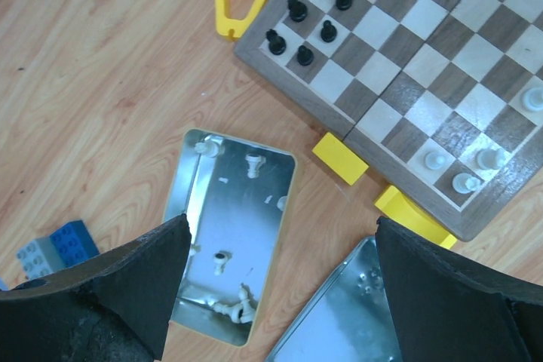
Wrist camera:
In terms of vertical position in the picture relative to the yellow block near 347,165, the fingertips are further down.
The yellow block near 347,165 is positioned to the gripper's right.
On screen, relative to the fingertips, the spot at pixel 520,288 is lower.
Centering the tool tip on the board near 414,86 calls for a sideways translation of 0.116 meters to the right.
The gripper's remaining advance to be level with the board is 0.170 meters.
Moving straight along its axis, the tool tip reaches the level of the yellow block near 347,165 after 0.125 meters.
